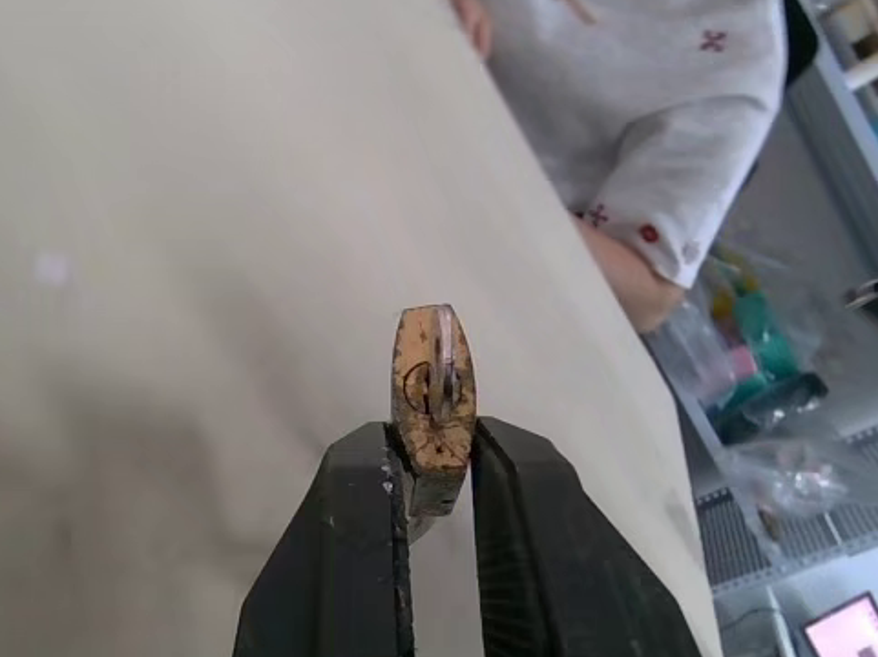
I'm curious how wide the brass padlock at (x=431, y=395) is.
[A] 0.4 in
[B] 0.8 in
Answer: A
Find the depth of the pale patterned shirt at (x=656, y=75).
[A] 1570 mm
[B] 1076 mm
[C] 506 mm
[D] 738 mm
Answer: D
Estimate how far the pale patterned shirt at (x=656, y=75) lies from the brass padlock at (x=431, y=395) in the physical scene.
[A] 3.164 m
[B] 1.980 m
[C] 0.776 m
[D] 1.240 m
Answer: C
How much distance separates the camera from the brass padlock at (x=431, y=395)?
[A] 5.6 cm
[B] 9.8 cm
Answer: B
